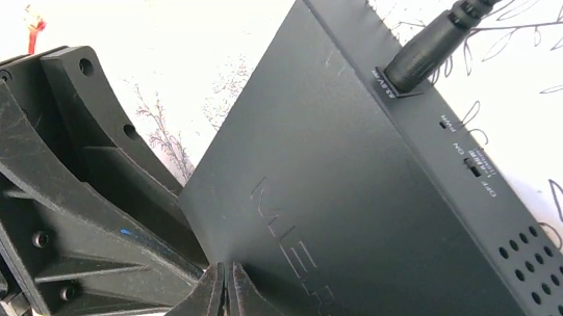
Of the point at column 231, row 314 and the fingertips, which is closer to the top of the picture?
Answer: the fingertips
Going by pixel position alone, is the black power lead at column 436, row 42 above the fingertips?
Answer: yes
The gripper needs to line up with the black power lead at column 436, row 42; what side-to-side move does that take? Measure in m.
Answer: 0.04 to the right
